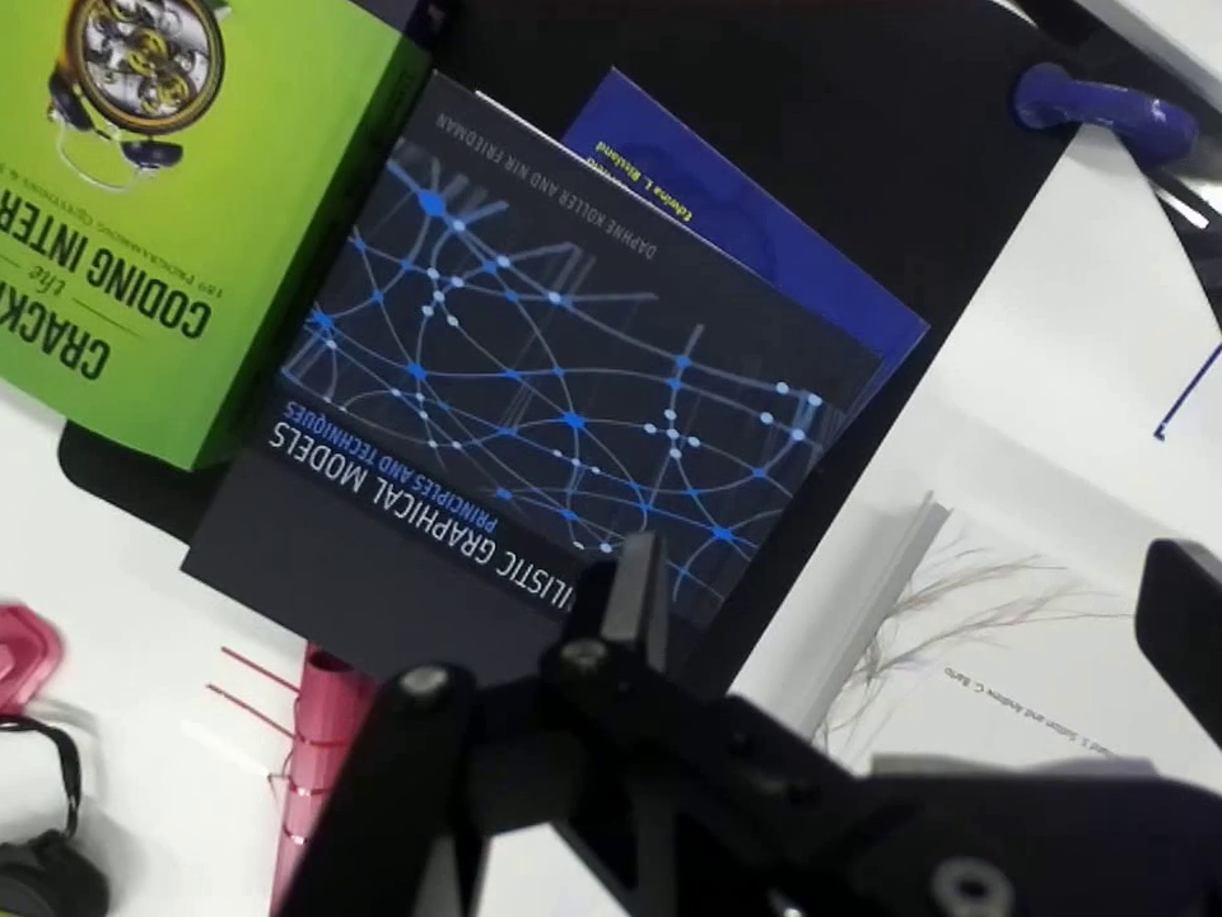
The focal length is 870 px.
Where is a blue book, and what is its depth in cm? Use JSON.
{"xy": [766, 242], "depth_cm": 39.8}
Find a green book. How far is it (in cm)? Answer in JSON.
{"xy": [154, 228], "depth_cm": 38.5}
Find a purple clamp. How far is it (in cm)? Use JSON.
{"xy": [1104, 108], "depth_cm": 39.9}
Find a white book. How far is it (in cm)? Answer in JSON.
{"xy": [1007, 674], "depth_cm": 44.3}
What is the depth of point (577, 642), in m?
0.118
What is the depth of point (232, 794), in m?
0.507
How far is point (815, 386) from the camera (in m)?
0.361
